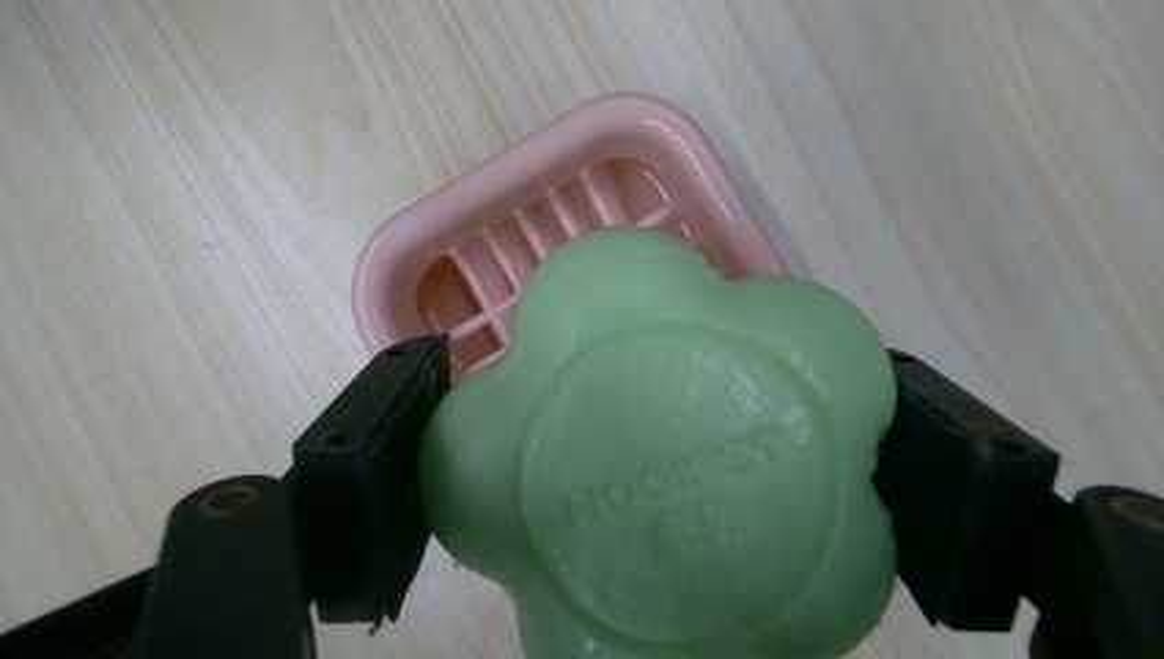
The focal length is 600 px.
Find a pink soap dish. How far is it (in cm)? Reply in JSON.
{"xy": [619, 166], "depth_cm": 13.8}
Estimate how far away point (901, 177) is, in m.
0.15
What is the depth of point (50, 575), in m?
0.17
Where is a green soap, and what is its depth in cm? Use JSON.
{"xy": [649, 459], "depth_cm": 6.8}
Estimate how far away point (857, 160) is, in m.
0.15
